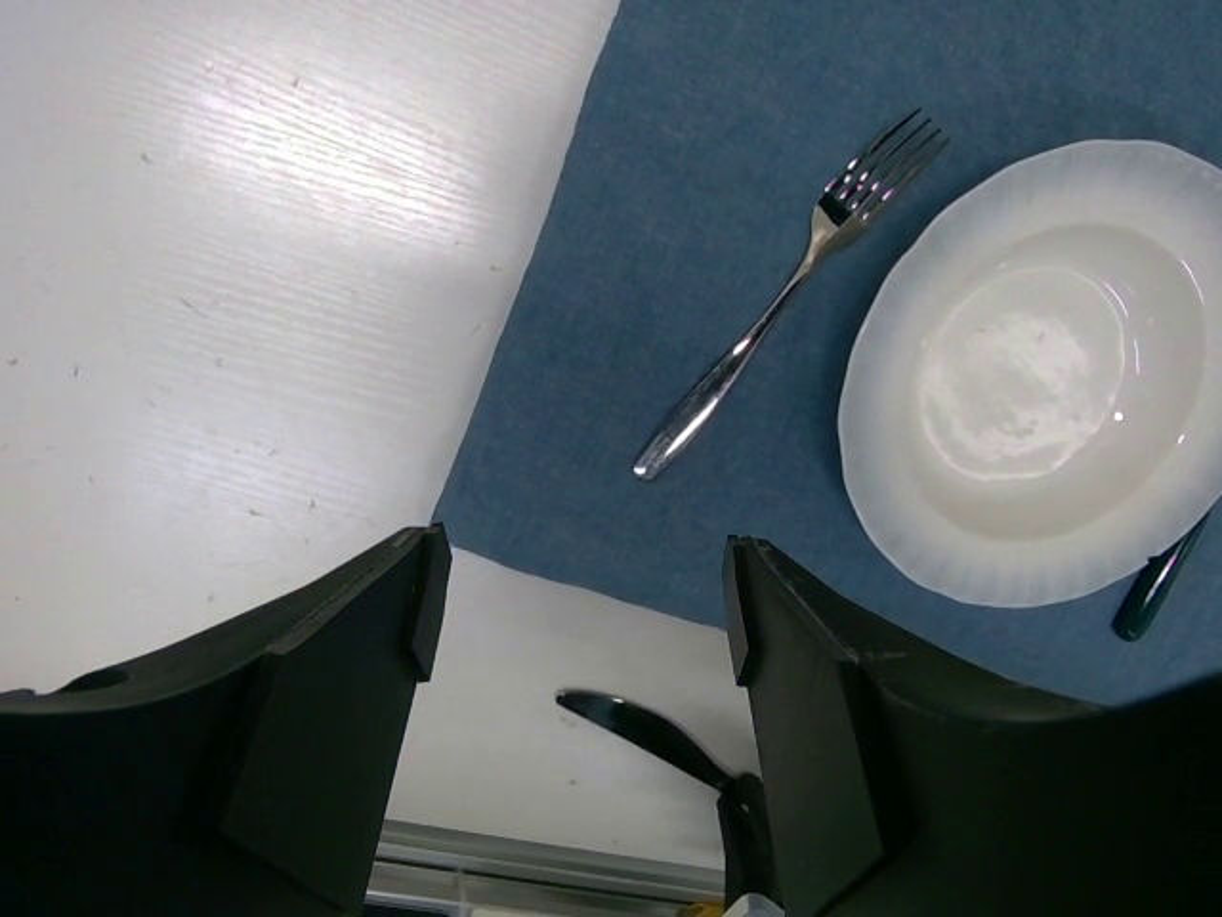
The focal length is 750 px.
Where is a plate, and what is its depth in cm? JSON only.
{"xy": [1033, 396], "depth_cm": 35.5}
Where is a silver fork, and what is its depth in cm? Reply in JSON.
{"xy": [905, 148], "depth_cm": 31.2}
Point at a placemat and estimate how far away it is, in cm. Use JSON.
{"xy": [722, 113], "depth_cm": 29.8}
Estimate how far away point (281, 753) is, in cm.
8.5
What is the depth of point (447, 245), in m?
0.308
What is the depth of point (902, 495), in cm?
33.9
